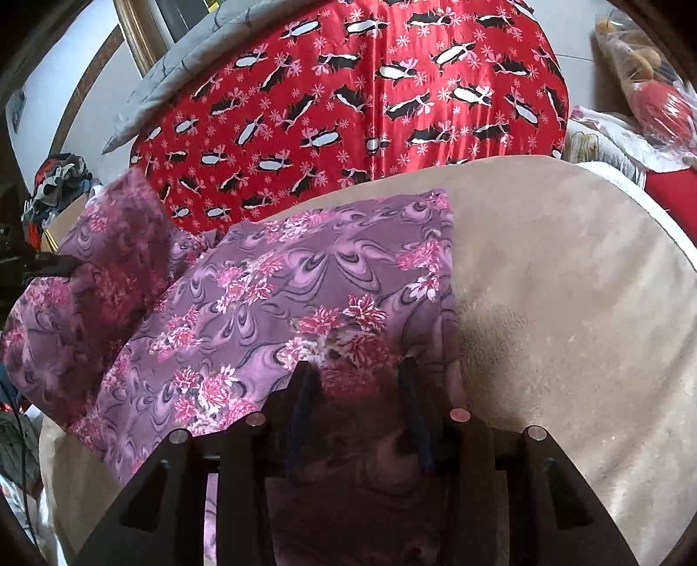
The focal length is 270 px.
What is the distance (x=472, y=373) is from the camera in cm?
9.9

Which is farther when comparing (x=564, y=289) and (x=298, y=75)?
(x=298, y=75)

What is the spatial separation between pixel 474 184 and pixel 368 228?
0.108 meters

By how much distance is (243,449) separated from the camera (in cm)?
6.1

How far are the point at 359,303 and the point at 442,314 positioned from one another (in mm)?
43

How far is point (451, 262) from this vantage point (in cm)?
14.5

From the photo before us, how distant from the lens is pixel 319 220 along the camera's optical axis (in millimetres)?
216

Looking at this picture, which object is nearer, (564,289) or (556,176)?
(564,289)

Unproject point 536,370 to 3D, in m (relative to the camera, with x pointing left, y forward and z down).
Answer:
(-0.074, 0.088, 0.029)

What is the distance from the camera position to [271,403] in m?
0.086

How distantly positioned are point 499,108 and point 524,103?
3.9 cm

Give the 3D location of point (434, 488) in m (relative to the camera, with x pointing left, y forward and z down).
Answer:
(-0.028, 0.074, 0.067)

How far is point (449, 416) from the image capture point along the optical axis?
0.244 feet

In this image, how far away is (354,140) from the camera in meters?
0.303

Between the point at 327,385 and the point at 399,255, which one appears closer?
the point at 327,385

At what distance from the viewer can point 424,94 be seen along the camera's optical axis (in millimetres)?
246

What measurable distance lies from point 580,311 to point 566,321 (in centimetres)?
1.1

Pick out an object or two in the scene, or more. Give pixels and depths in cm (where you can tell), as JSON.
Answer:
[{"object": "garment", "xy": [283, 282]}, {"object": "beige cushion", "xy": [566, 282], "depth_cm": 10.5}]
